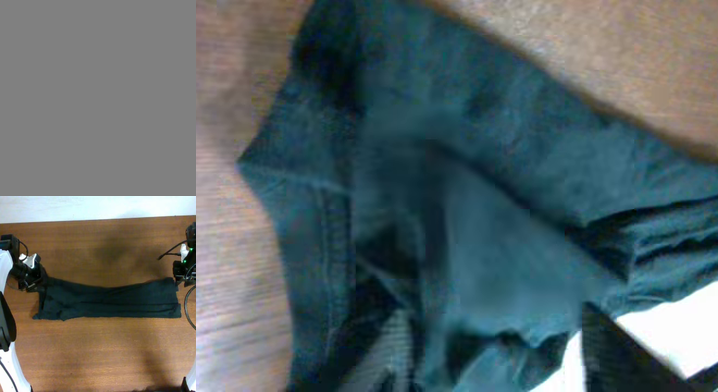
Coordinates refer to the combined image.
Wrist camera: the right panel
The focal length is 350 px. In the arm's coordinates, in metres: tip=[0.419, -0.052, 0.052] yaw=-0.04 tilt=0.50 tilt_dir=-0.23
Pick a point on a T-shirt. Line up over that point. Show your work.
T-shirt: at (495, 196)
Where the gripper would land: (428, 221)
Offset right in the picture ≈ 0.030 m
Offset up in the picture ≈ 0.001 m
Picture right, in the arm's axes = (cos(yaw), sin(yaw)) = (cos(-0.04), sin(-0.04)) = (0.999, -0.040)
Picture up, in the arm's axes = (-sin(yaw), cos(yaw)) = (0.040, 0.999)
Move = offset right × picture right + offset up × picture up = 0.030 × (0.999, -0.040) + 0.001 × (0.040, 0.999) = (0.030, 0.000) m
Goal = tip + move = (0.419, -0.052) + (0.030, 0.000) = (0.449, -0.052) m
Length of the move = √(0.030² + 0.000²) = 0.030 m
Lined up to begin with (within 0.02 m)? 0.030 ≥ 0.02, so no
